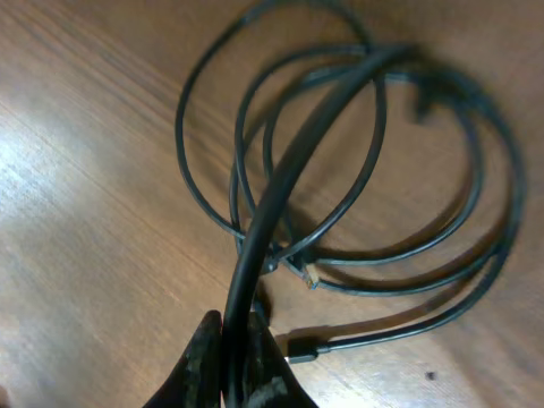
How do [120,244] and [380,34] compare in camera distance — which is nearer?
[380,34]

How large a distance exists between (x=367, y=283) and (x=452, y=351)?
61mm

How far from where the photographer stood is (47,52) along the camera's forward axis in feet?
0.984

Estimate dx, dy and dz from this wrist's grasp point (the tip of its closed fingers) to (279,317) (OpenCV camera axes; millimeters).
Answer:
(15, 44, 160)

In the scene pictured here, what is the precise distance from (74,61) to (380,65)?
24.2 cm

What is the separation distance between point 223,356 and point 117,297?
25.1 cm

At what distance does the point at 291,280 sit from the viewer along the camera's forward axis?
0.252 metres

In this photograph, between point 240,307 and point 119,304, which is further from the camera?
point 119,304

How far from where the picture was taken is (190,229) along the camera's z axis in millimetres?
269

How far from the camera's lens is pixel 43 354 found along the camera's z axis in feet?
1.004

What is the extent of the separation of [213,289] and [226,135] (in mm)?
112

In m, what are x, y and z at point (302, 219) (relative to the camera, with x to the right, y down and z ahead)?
(0.019, 0.010, 0.250)

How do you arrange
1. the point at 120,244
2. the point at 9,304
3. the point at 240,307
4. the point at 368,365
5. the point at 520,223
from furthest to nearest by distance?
the point at 9,304
the point at 120,244
the point at 368,365
the point at 520,223
the point at 240,307

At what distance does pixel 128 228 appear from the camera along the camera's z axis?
28.2 centimetres

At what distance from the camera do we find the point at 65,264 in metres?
0.298

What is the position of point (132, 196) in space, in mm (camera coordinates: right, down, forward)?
(-111, -6, 281)

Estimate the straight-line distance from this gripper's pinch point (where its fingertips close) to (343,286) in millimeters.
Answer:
160

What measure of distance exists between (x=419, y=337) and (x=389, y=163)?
0.108 metres

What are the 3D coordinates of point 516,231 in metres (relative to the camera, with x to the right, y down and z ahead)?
(0.137, 0.016, 0.222)

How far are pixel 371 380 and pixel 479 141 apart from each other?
16.0 cm

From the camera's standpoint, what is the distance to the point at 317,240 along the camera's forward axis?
24.8 centimetres

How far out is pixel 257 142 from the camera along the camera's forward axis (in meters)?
0.256

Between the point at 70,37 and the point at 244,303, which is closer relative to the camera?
the point at 244,303

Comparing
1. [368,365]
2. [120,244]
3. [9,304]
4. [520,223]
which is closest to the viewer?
[520,223]

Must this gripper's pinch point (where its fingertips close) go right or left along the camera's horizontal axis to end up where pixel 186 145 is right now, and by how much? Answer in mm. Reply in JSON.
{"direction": "left", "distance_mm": 54}

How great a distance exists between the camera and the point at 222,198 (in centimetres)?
26.3

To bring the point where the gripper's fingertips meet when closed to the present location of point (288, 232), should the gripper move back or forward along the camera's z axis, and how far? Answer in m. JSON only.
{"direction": "forward", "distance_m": 0.156}
